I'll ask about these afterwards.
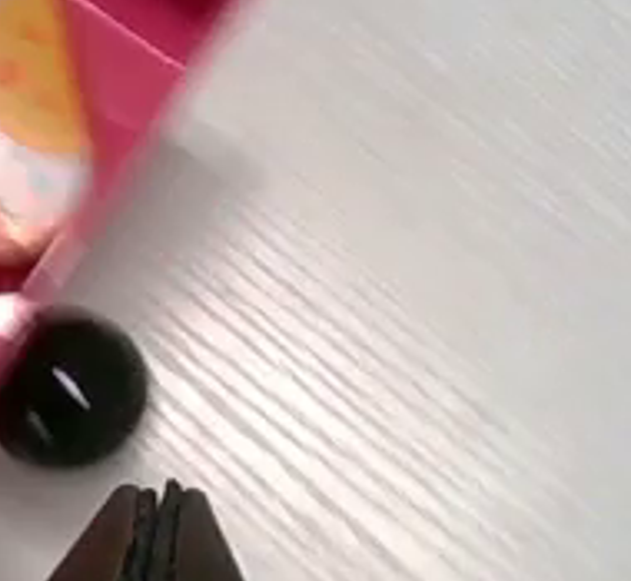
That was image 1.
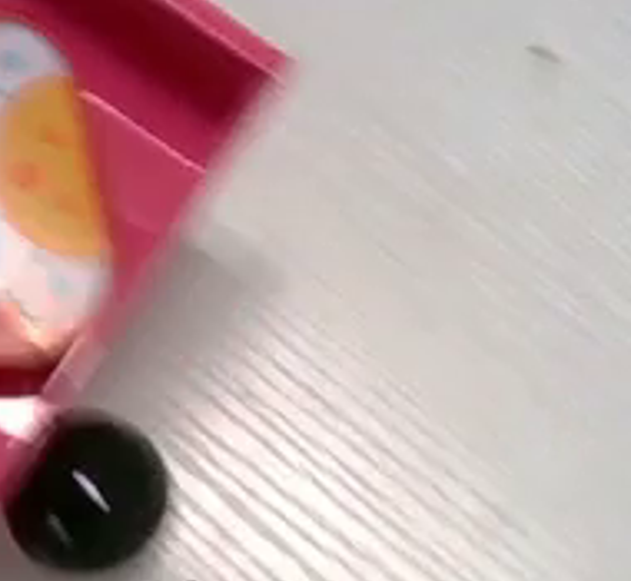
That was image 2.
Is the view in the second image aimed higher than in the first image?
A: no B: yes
B

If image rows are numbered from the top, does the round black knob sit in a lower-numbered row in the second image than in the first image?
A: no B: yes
A

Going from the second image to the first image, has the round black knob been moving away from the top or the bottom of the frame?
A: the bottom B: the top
A

